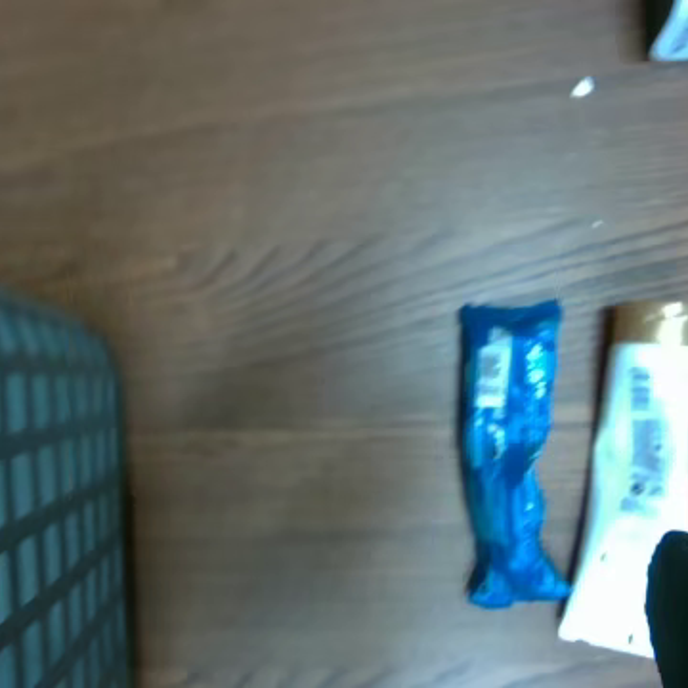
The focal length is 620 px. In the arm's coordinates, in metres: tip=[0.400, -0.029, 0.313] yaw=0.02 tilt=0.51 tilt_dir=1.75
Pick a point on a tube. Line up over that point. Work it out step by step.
Tube: pixel (643, 503)
Spot straight below the gripper: (353, 418)
Gap right in the picture ≈ 0.168 m
Gap up in the picture ≈ -0.044 m
Picture right, in the arm's axes = (cos(yaw), sin(yaw)) = (cos(0.02), sin(0.02)) = (1.000, 0.020)
Picture up, in the arm's axes = (-sin(yaw), cos(yaw)) = (-0.020, 1.000)
Move = gap right * picture right + gap up * picture up = 0.168 * (1.000, 0.020) + (-0.044) * (-0.020, 1.000) = (0.169, -0.041) m
Target = tip + move = (0.400, -0.029) + (0.169, -0.041) = (0.569, -0.070) m
Length of the move = sqrt(0.169^2 + (-0.041)^2) = 0.174 m
Lined up already (within 0.02 m)? 0.174 >= 0.02, so no
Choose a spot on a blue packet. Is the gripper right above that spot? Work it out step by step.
Blue packet: pixel (507, 333)
Spot straight below the gripper: (353, 418)
Gap right in the picture ≈ 0.094 m
Gap up in the picture ≈ 0.055 m
Picture right, in the arm's axes = (cos(yaw), sin(yaw)) = (cos(0.02), sin(0.02)) = (1.000, 0.020)
Picture up, in the arm's axes = (-sin(yaw), cos(yaw)) = (-0.020, 1.000)
Move = gap right * picture right + gap up * picture up = 0.094 * (1.000, 0.020) + 0.055 * (-0.020, 1.000) = (0.093, 0.057) m
Target = tip + move = (0.400, -0.029) + (0.093, 0.057) = (0.493, 0.028) m
Length of the move = sqrt(0.093^2 + 0.057^2) = 0.109 m
Lined up (within 0.02 m)? 0.109 >= 0.02, so no
